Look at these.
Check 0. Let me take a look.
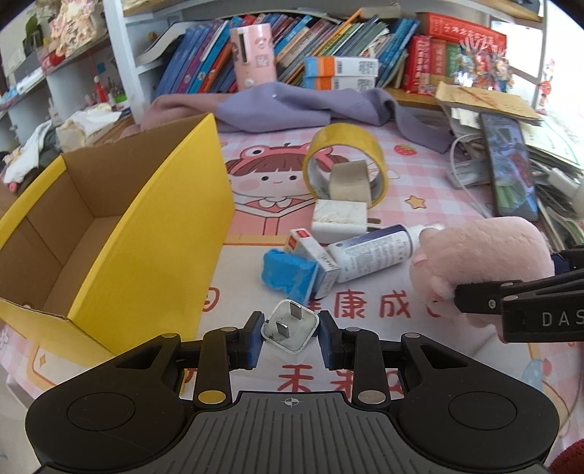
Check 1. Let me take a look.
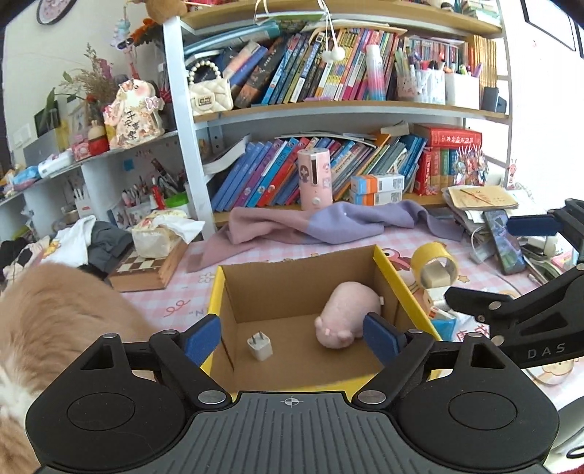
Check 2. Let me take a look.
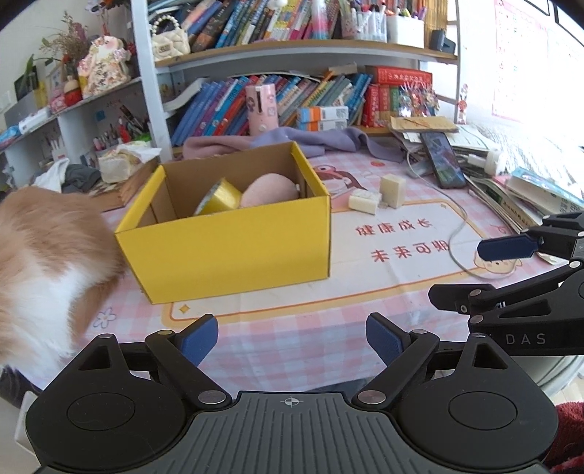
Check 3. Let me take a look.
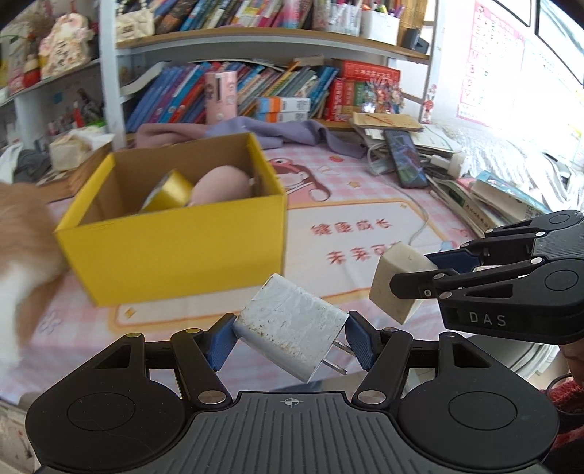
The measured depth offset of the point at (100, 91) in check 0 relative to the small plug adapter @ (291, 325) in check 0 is 35.9 cm.
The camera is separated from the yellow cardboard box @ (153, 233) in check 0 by 14.8 cm.
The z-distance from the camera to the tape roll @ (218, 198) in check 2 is 38.5 cm.
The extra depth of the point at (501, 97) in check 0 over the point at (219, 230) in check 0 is 5.3 cm.
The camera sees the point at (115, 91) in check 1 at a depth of 60.8 cm.
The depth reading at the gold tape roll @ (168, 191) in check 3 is 33.8 cm.
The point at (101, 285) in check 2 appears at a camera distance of 33.4 cm.
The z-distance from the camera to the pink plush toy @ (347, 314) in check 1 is 35.3 cm.
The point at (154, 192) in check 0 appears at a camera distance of 14.7 cm.
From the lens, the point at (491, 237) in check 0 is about 13.2 cm away.
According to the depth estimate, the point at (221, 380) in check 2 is 33.7 cm from the camera.
